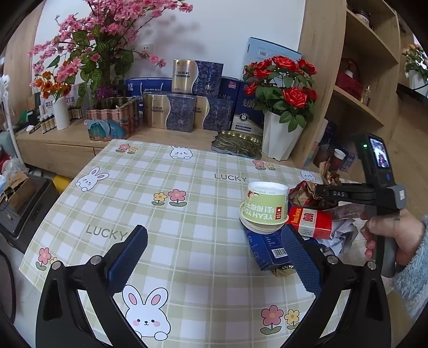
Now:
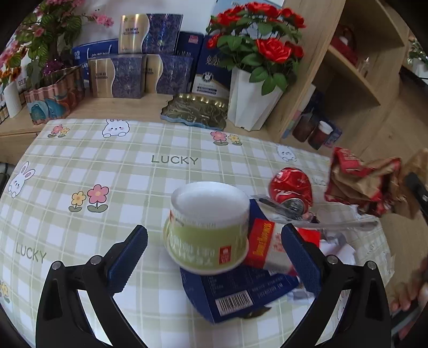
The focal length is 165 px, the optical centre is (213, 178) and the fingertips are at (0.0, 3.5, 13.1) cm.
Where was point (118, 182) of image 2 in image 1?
[192, 188]
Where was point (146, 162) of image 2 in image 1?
[211, 177]
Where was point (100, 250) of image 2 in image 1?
[183, 230]
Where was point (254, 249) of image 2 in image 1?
[292, 220]
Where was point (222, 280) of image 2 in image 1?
[274, 239]
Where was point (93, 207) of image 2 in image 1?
[174, 203]
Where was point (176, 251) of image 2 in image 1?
[250, 214]
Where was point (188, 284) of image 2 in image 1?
[253, 242]
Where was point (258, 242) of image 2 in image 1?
[293, 217]
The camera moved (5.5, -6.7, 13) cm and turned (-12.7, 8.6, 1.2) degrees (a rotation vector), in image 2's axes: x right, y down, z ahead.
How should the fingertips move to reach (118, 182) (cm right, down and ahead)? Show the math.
In image 1: (192, 188)
Lens distortion: too large to triangulate
Depth ≈ 25.2 cm
Right of the camera ≈ -16.3 cm
Down from the camera ≈ 0.7 cm
From the fingertips = (right, down, depth) - fingertips = (-16.3, 0.7, 25.2) - (0.0, 3.5, 13.1) = (-16.3, -2.8, 12.1) cm
Between the fingers? no
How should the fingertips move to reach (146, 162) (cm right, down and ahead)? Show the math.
In image 1: (211, 177)
Lens distortion: too large to triangulate
Depth ≈ 29.7 cm
Right of the camera ≈ -12.7 cm
Down from the camera ≈ -3.1 cm
From the fingertips = (right, down, depth) - fingertips = (-12.7, -3.1, 29.7) - (0.0, 3.5, 13.1) = (-12.7, -6.6, 16.6) cm
Between the fingers? no
